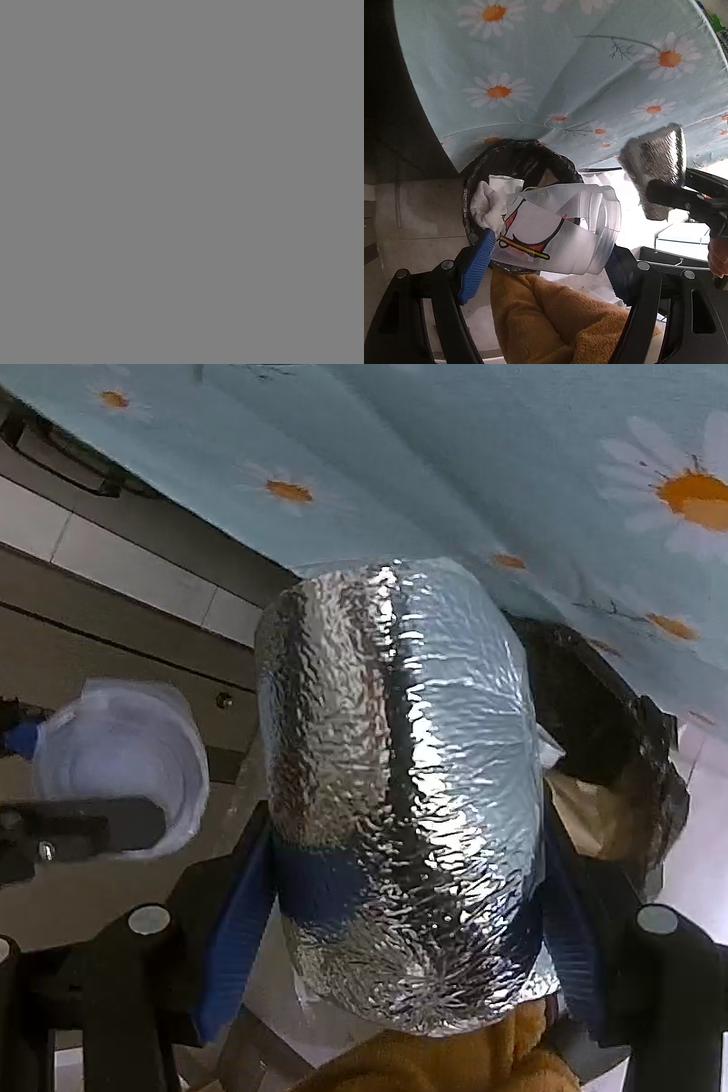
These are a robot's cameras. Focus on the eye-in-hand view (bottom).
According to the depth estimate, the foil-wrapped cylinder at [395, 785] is 3.3 inches from the camera.
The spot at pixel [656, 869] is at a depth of 10.7 inches.
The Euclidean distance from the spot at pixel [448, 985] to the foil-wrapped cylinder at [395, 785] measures 1.5 inches.
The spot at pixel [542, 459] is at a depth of 4.6 inches.
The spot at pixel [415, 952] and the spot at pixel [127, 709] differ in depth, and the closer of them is the spot at pixel [415, 952].
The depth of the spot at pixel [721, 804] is 27.3 inches.
